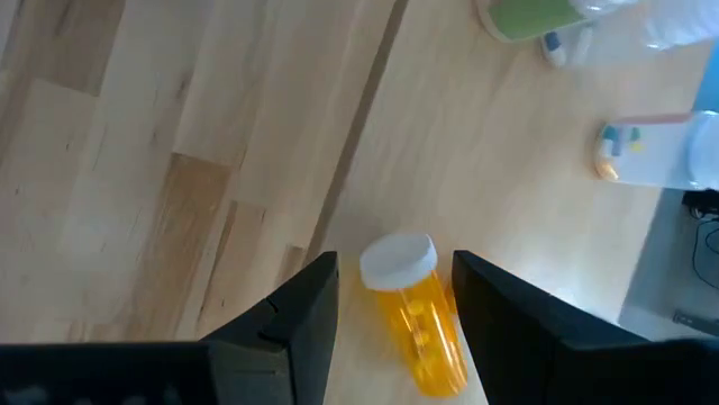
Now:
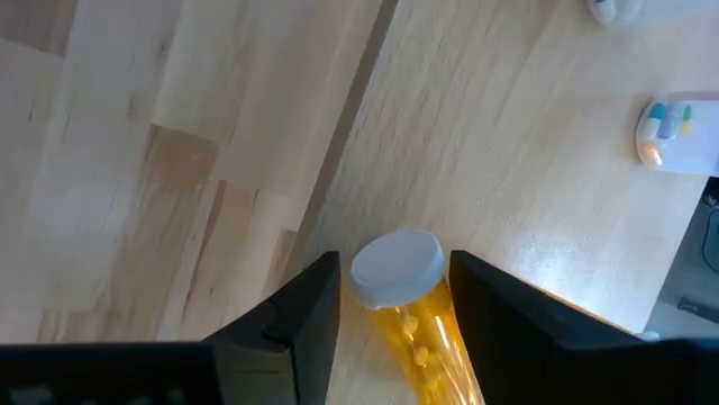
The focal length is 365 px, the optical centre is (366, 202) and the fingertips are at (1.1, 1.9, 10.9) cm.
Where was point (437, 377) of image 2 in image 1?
[432, 358]
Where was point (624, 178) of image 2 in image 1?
[586, 190]
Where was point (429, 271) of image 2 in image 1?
[423, 263]
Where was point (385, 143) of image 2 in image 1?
[384, 163]
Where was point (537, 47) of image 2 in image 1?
[504, 87]
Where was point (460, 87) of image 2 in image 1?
[443, 117]
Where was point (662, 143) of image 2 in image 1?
[615, 160]
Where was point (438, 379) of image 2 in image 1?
[433, 360]
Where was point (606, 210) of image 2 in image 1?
[572, 218]
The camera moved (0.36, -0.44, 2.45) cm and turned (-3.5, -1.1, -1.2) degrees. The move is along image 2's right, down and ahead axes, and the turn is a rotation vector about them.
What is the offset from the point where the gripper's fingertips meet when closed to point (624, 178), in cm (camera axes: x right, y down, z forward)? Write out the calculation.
Same point in image 1: (586, 190)
Lens distortion: small
Corrected for the turn = (586, 190) rotated by (3.5, 1.1, 1.2) degrees = (597, 172)
Parallax in x = 597 - 624 = -27 px
Pixels from centre = 597 - 366 = 231 px
Depth = (focal length * move right - pixels from centre * move ahead) / parallax = (365 * 0.36 - 231 * 2.45) / (-27) = (131.4 - 565.95) / (-27) = -434.55 / (-27) = 16.1 cm
Right of the camera = (x - centre x) * depth / focal length = (624 - 366) * 16.1 / 365 = 11.4 cm
Down from the camera = (y - centre y) * depth / focal length = (178 - 202) * 16.1 / 365 = -1.1 cm
Offset = (right, down, depth) - fingertips = (11.4, -1.1, 16.1) - (1.1, 1.9, 10.9) = (10.3, -3.0, 5.2) cm
Would the fingertips close on that exact spot? no
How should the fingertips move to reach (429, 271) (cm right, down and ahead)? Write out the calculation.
Same point in image 1: (423, 263)
Lens distortion: small
Corrected for the turn = (423, 263) rotated by (3.5, 1.1, 1.2) degrees = (429, 242)
Parallax in y = 242 - 271 = -29 px
Pixels from centre = 242 - 202 = 40 px
Depth = (focal length * move down - pixels from centre * move ahead) / parallax = (365 * (-0.44) - 40 * 2.45) / (-29) = (-160.6 - 98) / (-29) = -258.6 / (-29) = 8.9 cm
Right of the camera = (x - centre x) * depth / focal length = (429 - 366) * 8.9 / 365 = 1.5 cm
Down from the camera = (y - centre y) * depth / focal length = (271 - 202) * 8.9 / 365 = 1.7 cm
Offset = (right, down, depth) - fingertips = (1.5, 1.7, 8.9) - (1.1, 1.9, 10.9) = (0.4, -0.2, -2.0) cm
Would the fingertips close on that exact spot? yes
